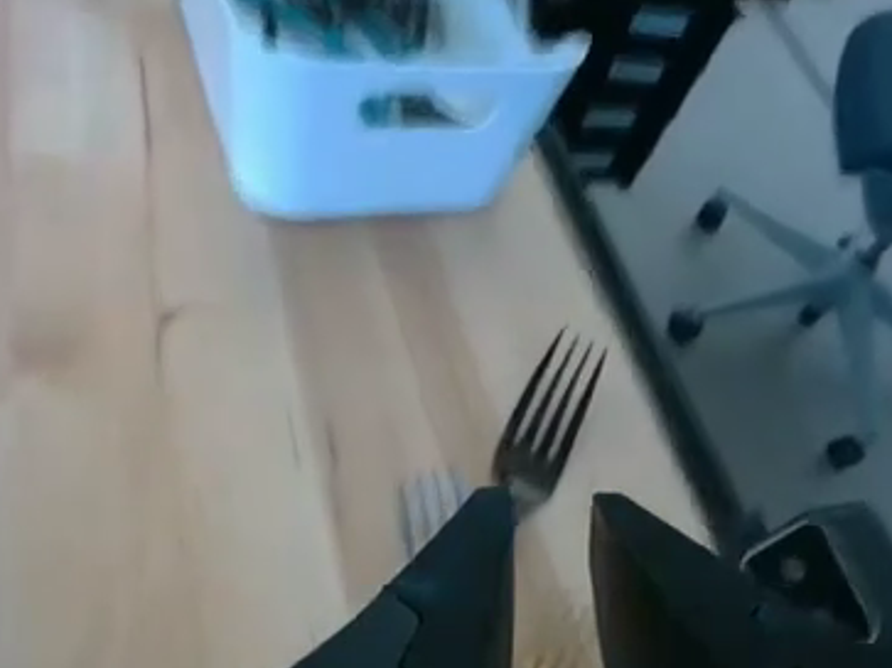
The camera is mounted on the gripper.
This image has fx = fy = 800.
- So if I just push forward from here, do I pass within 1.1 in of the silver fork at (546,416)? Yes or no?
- no
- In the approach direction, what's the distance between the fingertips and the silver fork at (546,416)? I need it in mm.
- About 189 mm.
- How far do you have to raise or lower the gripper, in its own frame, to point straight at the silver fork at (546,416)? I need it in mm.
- Down by 61 mm.
